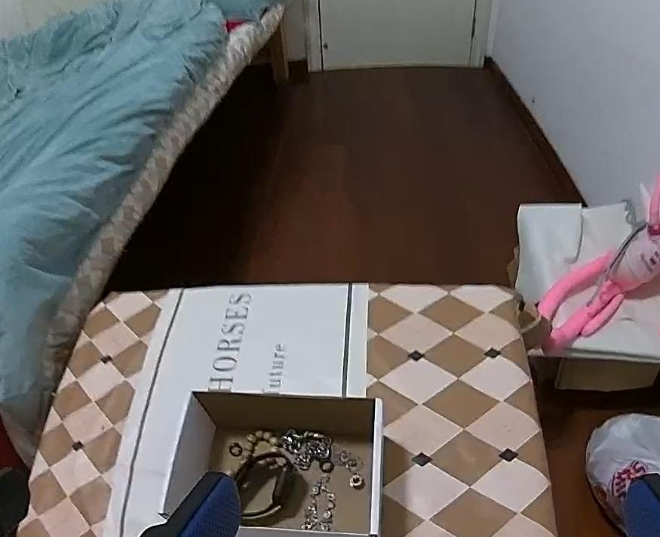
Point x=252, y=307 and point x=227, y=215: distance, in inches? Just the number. 38.4
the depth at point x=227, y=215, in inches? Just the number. 58.5
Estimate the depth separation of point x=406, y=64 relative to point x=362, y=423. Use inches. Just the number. 76.3
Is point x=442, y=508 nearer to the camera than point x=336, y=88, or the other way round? point x=442, y=508
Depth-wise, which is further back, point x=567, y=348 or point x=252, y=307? point x=567, y=348
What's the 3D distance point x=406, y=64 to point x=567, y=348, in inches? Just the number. 80.1
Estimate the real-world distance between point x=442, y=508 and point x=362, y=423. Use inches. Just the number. 4.2
